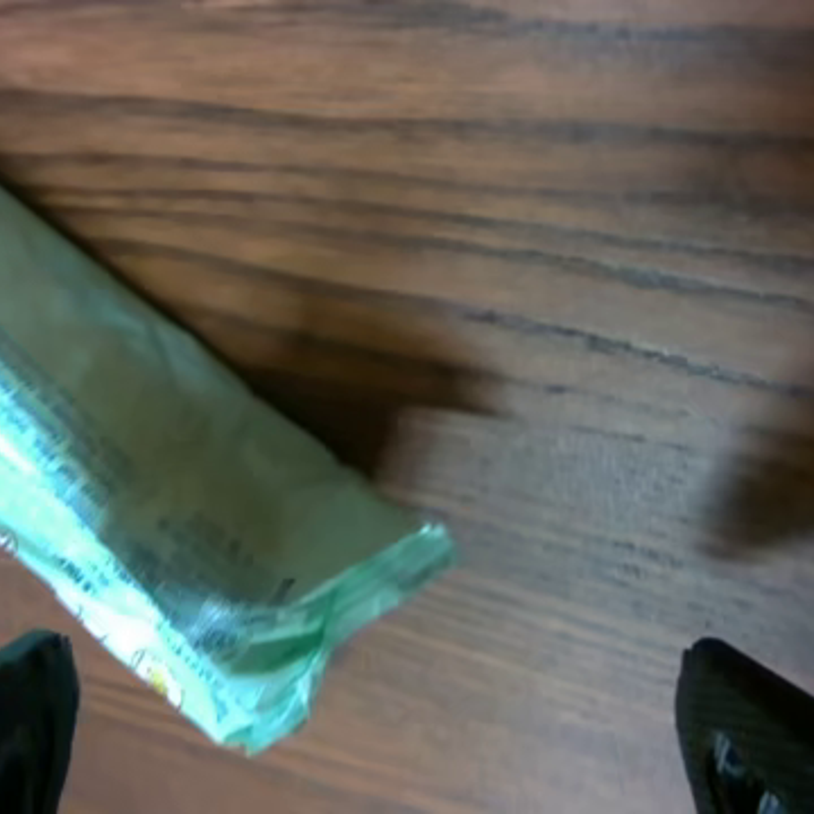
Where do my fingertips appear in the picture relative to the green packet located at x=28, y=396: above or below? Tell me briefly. In the picture, the fingertips are below the green packet located at x=28, y=396.
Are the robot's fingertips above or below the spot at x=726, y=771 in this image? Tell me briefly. The robot's fingertips appear above the spot at x=726, y=771 in the image.
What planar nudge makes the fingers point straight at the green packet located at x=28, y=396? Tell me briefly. Approximately 5.1 cm left and 2.9 cm up.
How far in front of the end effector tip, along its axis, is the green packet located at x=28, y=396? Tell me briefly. Close to 2.2 cm.
